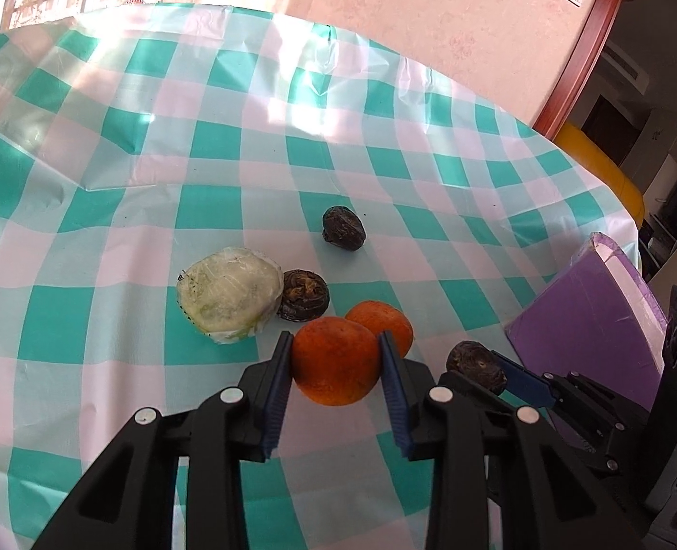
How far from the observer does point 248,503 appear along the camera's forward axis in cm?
10.8

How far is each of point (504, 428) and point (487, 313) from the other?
21.8 cm

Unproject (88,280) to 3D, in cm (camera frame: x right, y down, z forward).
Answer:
(-17.0, 0.5, 14.8)

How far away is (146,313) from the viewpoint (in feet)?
0.504

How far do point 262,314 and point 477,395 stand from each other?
115 mm

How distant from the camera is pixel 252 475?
0.119m

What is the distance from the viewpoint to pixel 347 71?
1.138 feet

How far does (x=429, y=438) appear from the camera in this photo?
0.066 m

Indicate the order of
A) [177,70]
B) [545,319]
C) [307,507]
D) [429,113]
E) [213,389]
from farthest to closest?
1. [429,113]
2. [177,70]
3. [545,319]
4. [213,389]
5. [307,507]

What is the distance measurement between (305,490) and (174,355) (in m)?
0.103

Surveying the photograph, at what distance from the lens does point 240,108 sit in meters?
0.310

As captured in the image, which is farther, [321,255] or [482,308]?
[482,308]

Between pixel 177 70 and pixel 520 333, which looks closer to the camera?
pixel 520 333

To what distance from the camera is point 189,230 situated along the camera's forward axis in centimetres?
20.8

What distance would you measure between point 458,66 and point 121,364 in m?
0.893

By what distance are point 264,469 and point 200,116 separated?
34.5cm

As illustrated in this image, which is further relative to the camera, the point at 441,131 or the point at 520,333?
the point at 441,131

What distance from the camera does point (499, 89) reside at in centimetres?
58.1

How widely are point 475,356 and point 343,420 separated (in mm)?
83

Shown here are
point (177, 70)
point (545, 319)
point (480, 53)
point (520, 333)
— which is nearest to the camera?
point (545, 319)

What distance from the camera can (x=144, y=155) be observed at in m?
0.242

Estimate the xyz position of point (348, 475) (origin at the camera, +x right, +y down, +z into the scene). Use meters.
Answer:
(0.005, 0.109, 0.133)

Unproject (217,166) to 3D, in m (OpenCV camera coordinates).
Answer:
(-0.124, -0.111, 0.272)
